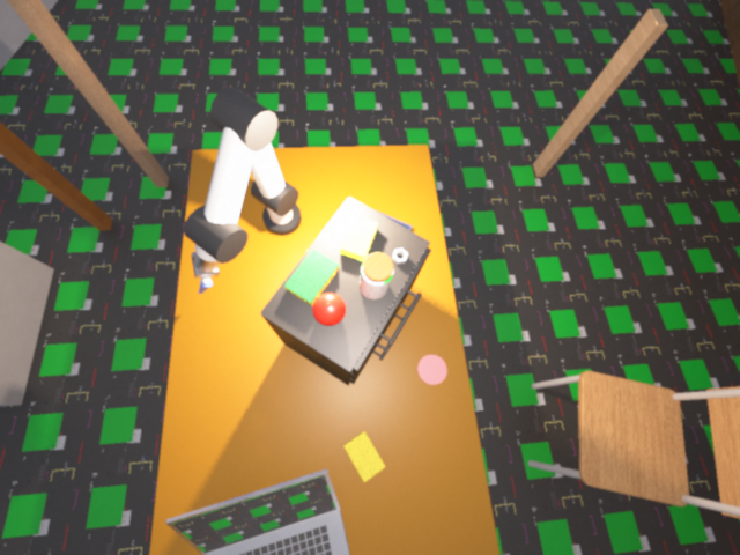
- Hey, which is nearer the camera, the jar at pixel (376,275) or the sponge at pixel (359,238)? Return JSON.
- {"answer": "jar"}
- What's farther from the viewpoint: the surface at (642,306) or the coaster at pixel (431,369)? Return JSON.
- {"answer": "surface at (642,306)"}
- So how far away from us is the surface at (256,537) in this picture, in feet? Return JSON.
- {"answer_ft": 3.0}
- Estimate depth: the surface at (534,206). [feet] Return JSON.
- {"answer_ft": 7.9}
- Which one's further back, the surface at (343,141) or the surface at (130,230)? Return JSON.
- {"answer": "surface at (343,141)"}
